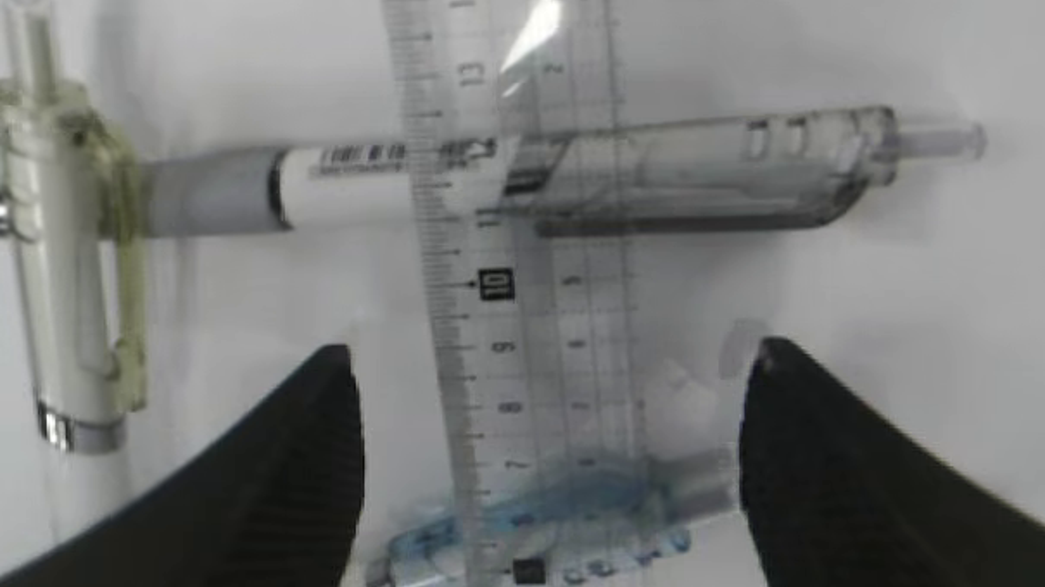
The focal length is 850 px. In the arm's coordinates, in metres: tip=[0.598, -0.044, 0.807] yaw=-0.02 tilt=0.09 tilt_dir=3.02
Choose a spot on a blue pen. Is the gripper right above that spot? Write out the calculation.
Blue pen: pixel (570, 522)
Going straight down, the gripper lands at: (552, 330)
Offset right in the picture ≈ 0.004 m
Offset up in the picture ≈ -0.030 m
Picture right, in the arm's axes = (cos(yaw), sin(yaw)) = (cos(-0.02), sin(-0.02)) = (1.000, -0.020)
Picture up, in the arm's axes = (-sin(yaw), cos(yaw)) = (0.020, 1.000)
Move = offset right * picture right + offset up * picture up = 0.004 * (1.000, -0.020) + (-0.030) * (0.020, 1.000) = (0.003, -0.030) m
Goal = tip + move = (0.598, -0.044) + (0.003, -0.030) = (0.601, -0.074) m
Distance to move = sqrt(0.003^2 + (-0.030)^2) = 0.030 m
Lined up (within 0.02 m)? 0.030 >= 0.02, so no
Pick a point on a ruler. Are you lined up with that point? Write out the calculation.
Ruler: pixel (520, 152)
Going straight down, the gripper lands at: (552, 330)
Offset right in the picture ≈ -0.005 m
Offset up in the picture ≈ 0.030 m
Picture right, in the arm's axes = (cos(yaw), sin(yaw)) = (cos(-0.02), sin(-0.02)) = (1.000, -0.020)
Picture up, in the arm's axes = (-sin(yaw), cos(yaw)) = (0.020, 1.000)
Move = offset right * picture right + offset up * picture up = -0.005 * (1.000, -0.020) + 0.030 * (0.020, 1.000) = (-0.004, 0.030) m
Goal = tip + move = (0.598, -0.044) + (-0.004, 0.030) = (0.594, -0.014) m
Distance to move = sqrt((-0.004)^2 + 0.030^2) = 0.030 m
Lined up (within 0.02 m)? 0.030 >= 0.02, so no
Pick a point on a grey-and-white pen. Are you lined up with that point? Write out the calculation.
Grey-and-white pen: pixel (348, 185)
Going straight down, the gripper lands at: (552, 330)
Offset right in the picture ≈ -0.029 m
Offset up in the picture ≈ 0.023 m
Picture right, in the arm's axes = (cos(yaw), sin(yaw)) = (cos(-0.02), sin(-0.02)) = (1.000, -0.020)
Picture up, in the arm's axes = (-sin(yaw), cos(yaw)) = (0.020, 1.000)
Move = offset right * picture right + offset up * picture up = -0.029 * (1.000, -0.020) + 0.023 * (0.020, 1.000) = (-0.029, 0.024) m
Goal = tip + move = (0.598, -0.044) + (-0.029, 0.024) = (0.569, -0.020) m
Distance to move = sqrt((-0.029)^2 + 0.024^2) = 0.038 m
Lined up (within 0.02 m)? 0.038 >= 0.02, so no
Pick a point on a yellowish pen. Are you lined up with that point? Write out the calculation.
Yellowish pen: pixel (61, 275)
Going straight down, the gripper lands at: (552, 330)
Offset right in the picture ≈ -0.065 m
Offset up in the picture ≈ 0.015 m
Picture right, in the arm's axes = (cos(yaw), sin(yaw)) = (cos(-0.02), sin(-0.02)) = (1.000, -0.020)
Picture up, in the arm's axes = (-sin(yaw), cos(yaw)) = (0.020, 1.000)
Move = offset right * picture right + offset up * picture up = -0.065 * (1.000, -0.020) + 0.015 * (0.020, 1.000) = (-0.065, 0.016) m
Goal = tip + move = (0.598, -0.044) + (-0.065, 0.016) = (0.533, -0.028) m
Distance to move = sqrt((-0.065)^2 + 0.016^2) = 0.067 m
Lined up (within 0.02 m)? 0.067 >= 0.02, so no
